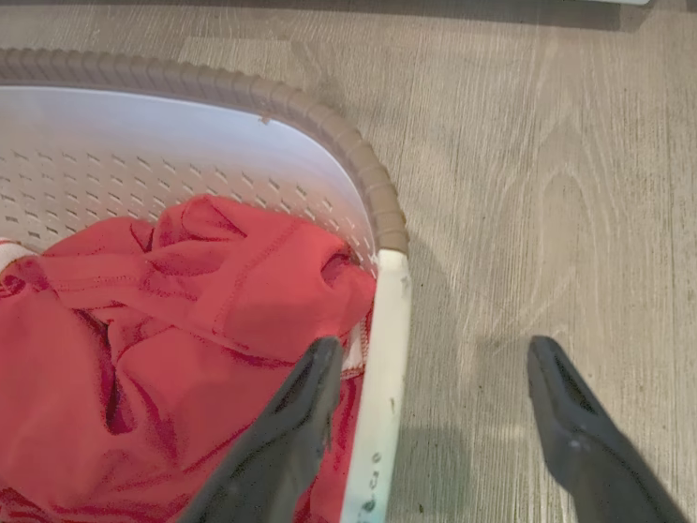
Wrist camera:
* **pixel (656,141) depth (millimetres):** 293
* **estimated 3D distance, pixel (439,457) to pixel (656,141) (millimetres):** 258
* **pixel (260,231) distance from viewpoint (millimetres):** 223
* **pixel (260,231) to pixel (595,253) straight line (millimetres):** 206
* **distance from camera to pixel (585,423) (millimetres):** 75
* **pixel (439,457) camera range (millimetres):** 263
